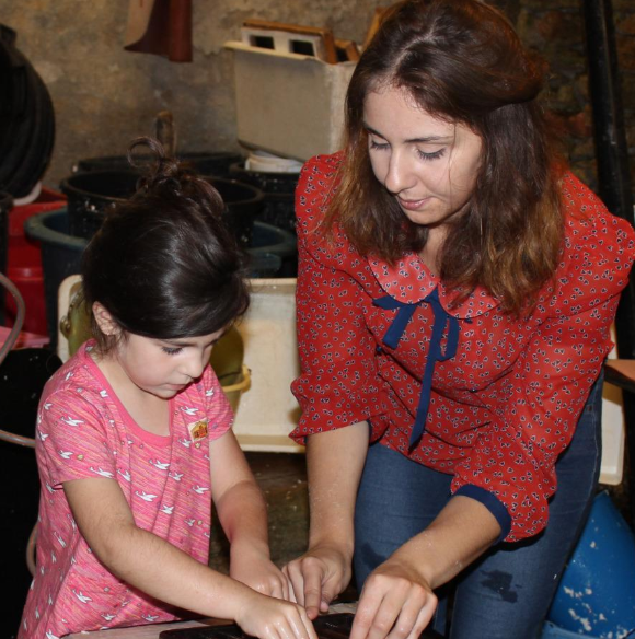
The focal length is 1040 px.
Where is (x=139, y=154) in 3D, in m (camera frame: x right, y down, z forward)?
(-0.62, -0.58, 3.65)

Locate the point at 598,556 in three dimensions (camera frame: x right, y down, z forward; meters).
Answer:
(0.62, 0.53, 2.33)

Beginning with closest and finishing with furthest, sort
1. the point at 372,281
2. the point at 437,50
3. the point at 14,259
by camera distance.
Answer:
1. the point at 437,50
2. the point at 372,281
3. the point at 14,259

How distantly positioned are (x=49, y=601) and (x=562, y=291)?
872mm

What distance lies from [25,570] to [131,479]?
0.78 m

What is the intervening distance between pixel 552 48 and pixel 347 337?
248 cm

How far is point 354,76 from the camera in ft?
4.75

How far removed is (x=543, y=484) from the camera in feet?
5.27

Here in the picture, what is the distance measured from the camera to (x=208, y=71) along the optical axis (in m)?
3.85

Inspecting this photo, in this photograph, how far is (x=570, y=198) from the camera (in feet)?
5.14

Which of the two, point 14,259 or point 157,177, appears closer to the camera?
point 157,177

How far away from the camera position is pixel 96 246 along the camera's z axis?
149cm

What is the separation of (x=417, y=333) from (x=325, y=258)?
184 mm

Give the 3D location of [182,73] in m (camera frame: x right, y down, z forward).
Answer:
(-0.49, -0.90, 3.81)

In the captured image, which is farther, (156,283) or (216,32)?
(216,32)

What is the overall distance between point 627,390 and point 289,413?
0.99 metres

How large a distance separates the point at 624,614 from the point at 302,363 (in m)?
1.05

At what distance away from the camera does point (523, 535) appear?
62.0 inches

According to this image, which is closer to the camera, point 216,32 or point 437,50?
point 437,50

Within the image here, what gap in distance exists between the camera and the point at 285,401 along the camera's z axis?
2.67 meters

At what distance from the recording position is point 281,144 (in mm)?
3254

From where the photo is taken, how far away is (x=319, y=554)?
1.55 m

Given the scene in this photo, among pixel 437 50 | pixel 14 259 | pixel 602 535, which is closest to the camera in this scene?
pixel 437 50
